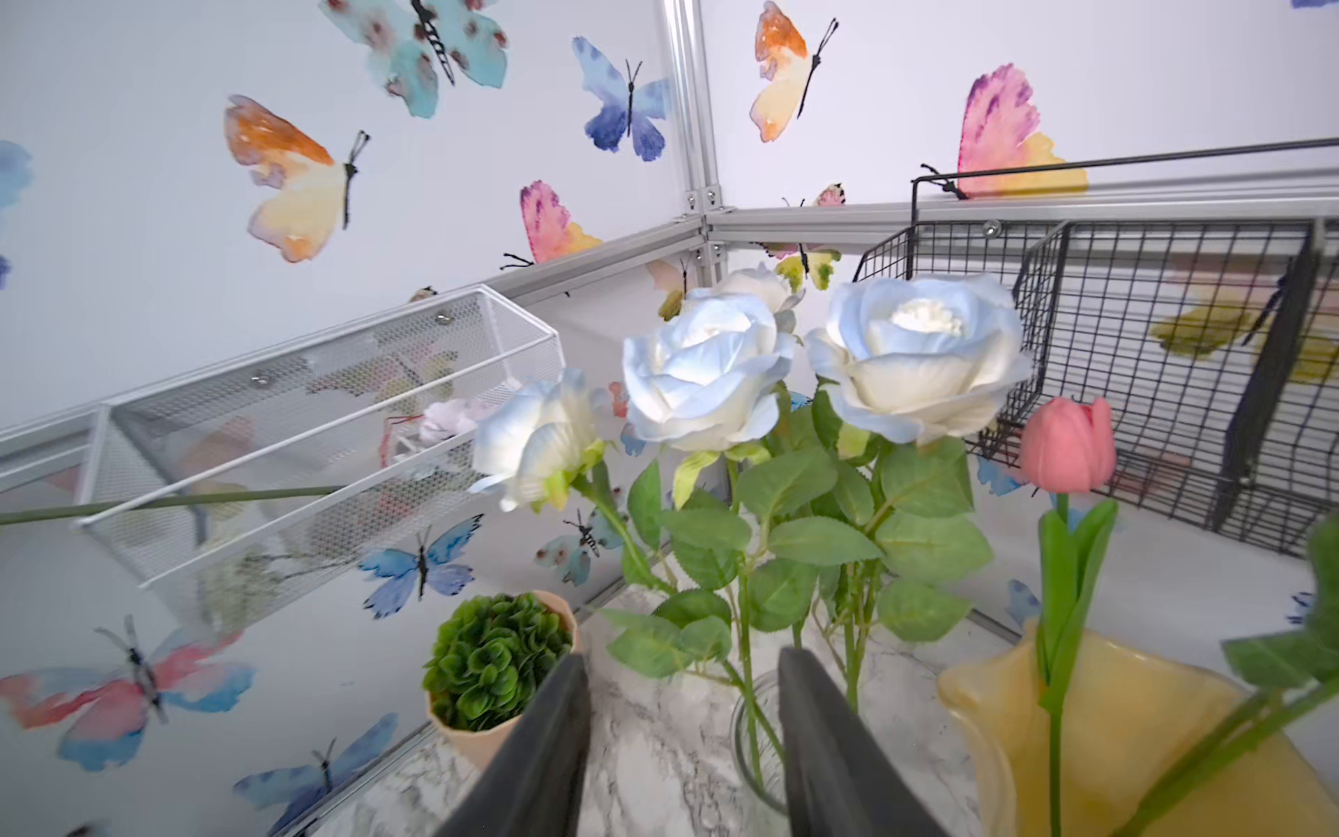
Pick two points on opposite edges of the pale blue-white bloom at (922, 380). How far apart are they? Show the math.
Physical size ≈ 6.4 cm
Edge pixels: (905, 281), (933, 439)
Size in pixels = sqrt((933 - 905)^2 + (439 - 281)^2) = 160 px
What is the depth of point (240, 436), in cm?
36.2
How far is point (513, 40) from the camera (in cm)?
45.3
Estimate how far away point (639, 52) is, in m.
0.525
